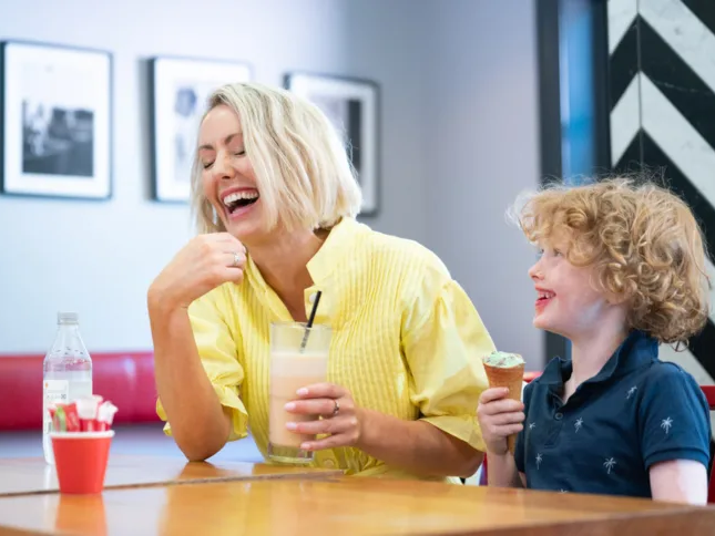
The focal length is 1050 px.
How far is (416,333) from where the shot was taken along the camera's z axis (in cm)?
189

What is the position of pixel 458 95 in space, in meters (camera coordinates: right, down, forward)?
(0.43, -0.73, 4.48)

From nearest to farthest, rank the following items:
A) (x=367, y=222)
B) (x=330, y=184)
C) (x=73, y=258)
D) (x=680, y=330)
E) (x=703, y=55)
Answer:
(x=680, y=330) → (x=330, y=184) → (x=703, y=55) → (x=73, y=258) → (x=367, y=222)

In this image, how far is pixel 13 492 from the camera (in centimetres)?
132

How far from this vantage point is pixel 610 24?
10.3 feet

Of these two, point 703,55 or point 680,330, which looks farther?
point 703,55

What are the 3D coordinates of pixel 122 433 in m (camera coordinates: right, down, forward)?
(-0.78, 0.55, 3.50)

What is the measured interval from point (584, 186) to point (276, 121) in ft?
1.91

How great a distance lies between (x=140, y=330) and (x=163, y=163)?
2.01ft

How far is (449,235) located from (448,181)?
0.77 ft

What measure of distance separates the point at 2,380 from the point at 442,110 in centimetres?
223

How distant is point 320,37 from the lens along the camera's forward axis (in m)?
4.27

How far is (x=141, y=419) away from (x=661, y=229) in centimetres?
221

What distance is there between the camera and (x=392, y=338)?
6.21ft

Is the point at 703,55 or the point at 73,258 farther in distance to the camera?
the point at 73,258

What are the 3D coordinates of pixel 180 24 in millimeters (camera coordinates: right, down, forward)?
(-661, -907, 3920)

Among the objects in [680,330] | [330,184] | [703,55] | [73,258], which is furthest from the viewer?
[73,258]

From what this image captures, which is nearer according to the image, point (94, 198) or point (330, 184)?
point (330, 184)

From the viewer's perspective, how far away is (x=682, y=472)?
1407mm

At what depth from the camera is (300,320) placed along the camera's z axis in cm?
201

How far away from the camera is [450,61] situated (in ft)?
14.8

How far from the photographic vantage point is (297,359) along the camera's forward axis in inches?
62.2

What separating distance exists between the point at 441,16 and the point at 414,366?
296 cm
